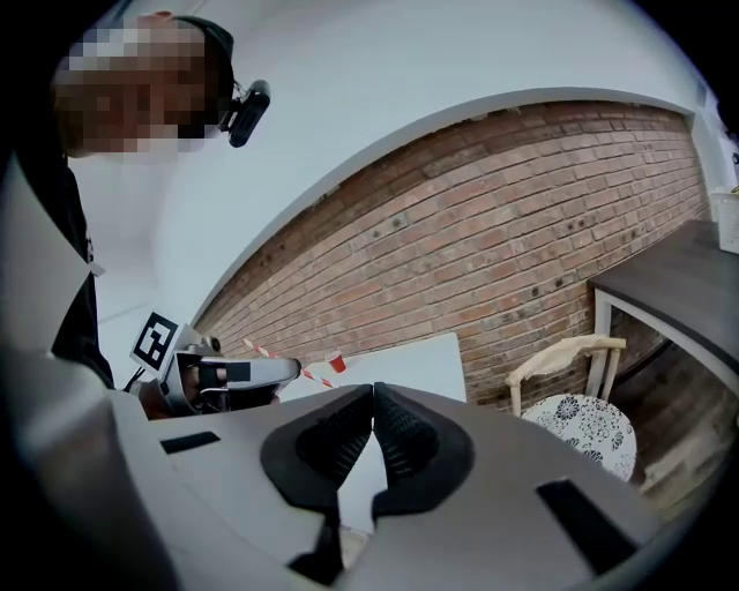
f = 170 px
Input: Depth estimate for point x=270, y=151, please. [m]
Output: 0.521
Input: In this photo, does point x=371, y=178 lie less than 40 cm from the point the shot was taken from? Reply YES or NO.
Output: NO.
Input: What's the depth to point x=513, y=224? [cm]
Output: 48.4
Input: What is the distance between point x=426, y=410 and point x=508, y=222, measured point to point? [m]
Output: 0.685
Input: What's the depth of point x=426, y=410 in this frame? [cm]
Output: 7.6
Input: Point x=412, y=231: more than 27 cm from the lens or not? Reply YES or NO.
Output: YES.
